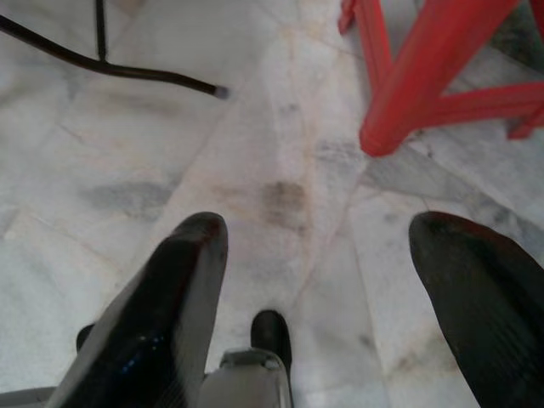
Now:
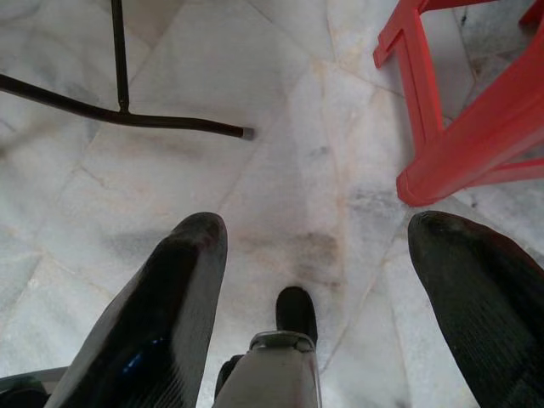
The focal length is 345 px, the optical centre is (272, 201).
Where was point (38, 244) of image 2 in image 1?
[16, 198]
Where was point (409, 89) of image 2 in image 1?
[366, 43]
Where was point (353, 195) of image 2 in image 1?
[319, 147]
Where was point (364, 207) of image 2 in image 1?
[329, 158]
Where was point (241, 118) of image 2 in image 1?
[216, 78]
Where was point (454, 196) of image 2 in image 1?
[411, 147]
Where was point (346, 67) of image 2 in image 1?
[313, 34]
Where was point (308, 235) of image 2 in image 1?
[277, 184]
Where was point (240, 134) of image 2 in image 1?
[215, 93]
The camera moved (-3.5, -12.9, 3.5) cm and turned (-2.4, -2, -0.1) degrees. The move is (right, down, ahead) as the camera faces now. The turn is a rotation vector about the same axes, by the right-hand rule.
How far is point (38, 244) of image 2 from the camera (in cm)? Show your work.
Match in image 1: (16, 198)
Lens distortion: small
With the camera's turn undone = (16, 198) rotated by (2.4, 2, 0.1) degrees = (34, 183)
Disparity in y = 183 − 244 = -61 px
Pixels from centre = 183 − 201 = -18 px
Depth = (focal length × move down − pixels from centre × move ahead) ÷ disparity = (345 × (-12.9) − (-18) × 3.5) ÷ (-61) = (-4450.5 − (-63)) ÷ (-61) = -4387.5 ÷ (-61) = 71.9 cm
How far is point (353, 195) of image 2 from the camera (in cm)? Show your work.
Match in image 1: (319, 147)
Lens distortion: small
With the camera's turn undone = (319, 147) rotated by (2.4, 2, 0.1) degrees = (332, 132)
Disparity in y = 132 − 195 = -63 px
Pixels from centre = 132 − 201 = -69 px
Depth = (focal length × move down − pixels from centre × move ahead) ÷ disparity = (345 × (-12.9) − (-69) × 3.5) ÷ (-63) = (-4450.5 − (-241.5)) ÷ (-63) = -4209 ÷ (-63) = 66.8 cm
